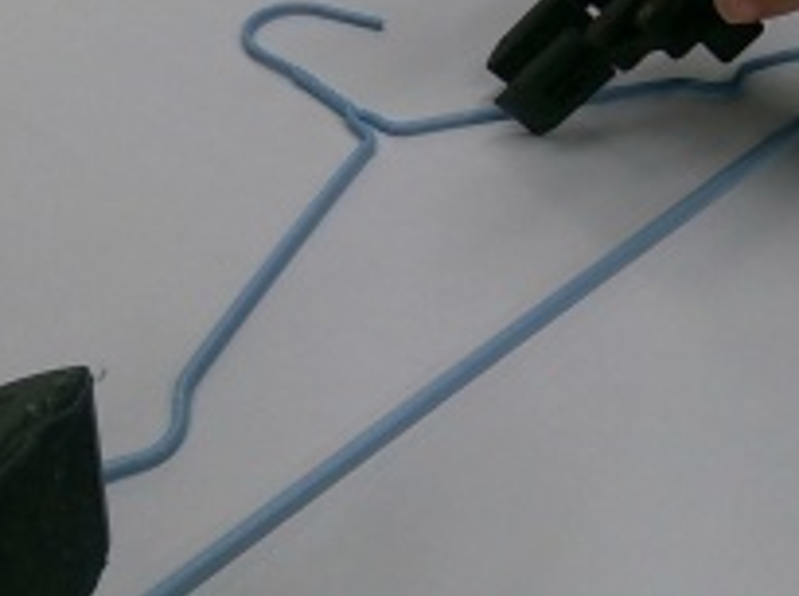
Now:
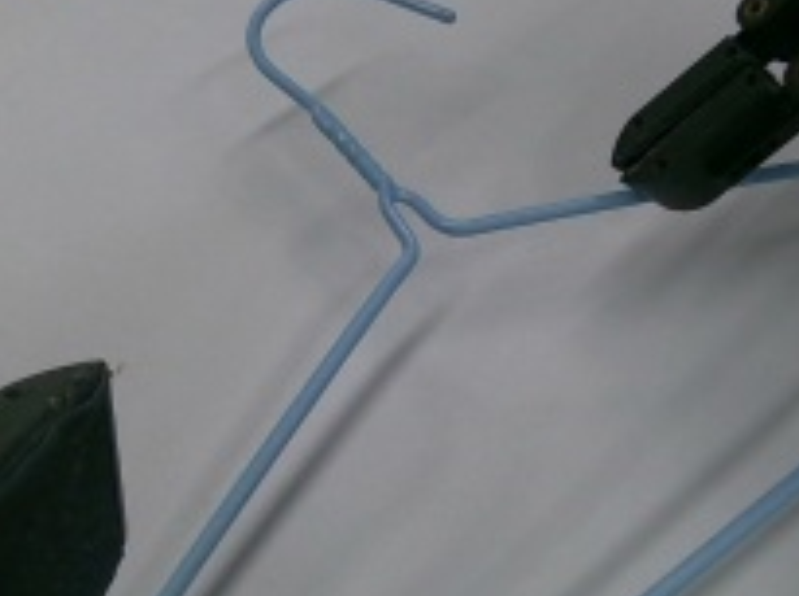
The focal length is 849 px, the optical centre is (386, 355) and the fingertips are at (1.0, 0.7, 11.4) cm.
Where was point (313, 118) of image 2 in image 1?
[294, 79]
